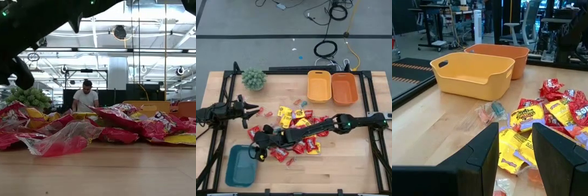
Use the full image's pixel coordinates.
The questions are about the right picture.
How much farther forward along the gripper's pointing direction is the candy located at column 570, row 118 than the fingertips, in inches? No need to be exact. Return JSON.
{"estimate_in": 8}
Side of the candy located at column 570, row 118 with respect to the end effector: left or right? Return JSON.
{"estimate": "right"}
